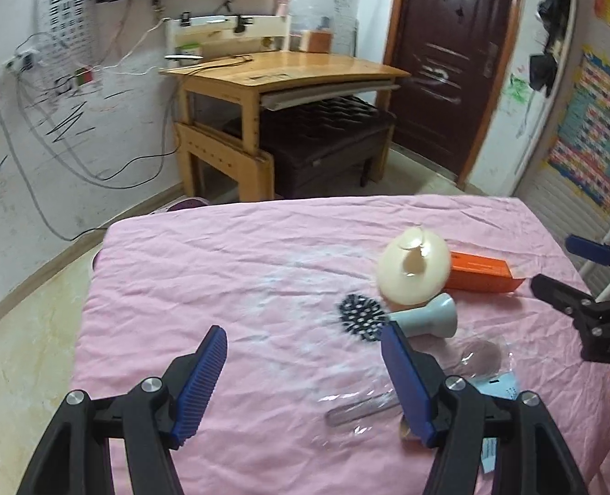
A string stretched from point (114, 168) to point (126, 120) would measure 9.1 inches.
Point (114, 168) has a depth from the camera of 40.9 inches.
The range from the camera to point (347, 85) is 40.6 inches.
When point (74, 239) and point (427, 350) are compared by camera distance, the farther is point (74, 239).
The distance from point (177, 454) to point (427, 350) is 7.0 inches.
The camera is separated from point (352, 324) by 7.5 inches.
